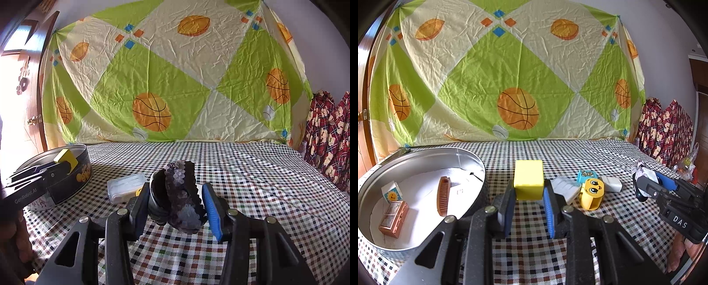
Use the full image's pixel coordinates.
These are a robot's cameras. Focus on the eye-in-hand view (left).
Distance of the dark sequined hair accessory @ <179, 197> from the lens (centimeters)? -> About 10.0 centimeters
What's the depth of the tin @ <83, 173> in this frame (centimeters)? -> About 25.0 centimeters
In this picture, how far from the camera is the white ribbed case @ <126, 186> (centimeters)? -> About 23.1 centimeters
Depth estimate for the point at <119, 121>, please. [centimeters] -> About 53.4 centimeters
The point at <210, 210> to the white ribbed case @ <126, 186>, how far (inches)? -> About 7.4 inches
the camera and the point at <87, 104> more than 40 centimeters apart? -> Yes
